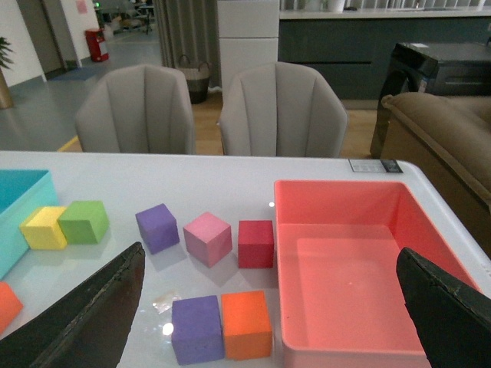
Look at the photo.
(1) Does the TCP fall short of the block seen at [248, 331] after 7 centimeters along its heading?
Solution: Yes.
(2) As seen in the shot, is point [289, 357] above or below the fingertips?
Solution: Point [289, 357] appears below the fingertips in the shot.
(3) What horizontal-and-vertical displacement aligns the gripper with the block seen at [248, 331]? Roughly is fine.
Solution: 1 centimeter to the left and 27 centimeters down, roughly.
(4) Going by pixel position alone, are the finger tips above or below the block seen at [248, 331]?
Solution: In the picture, the finger tips are above the block seen at [248, 331].
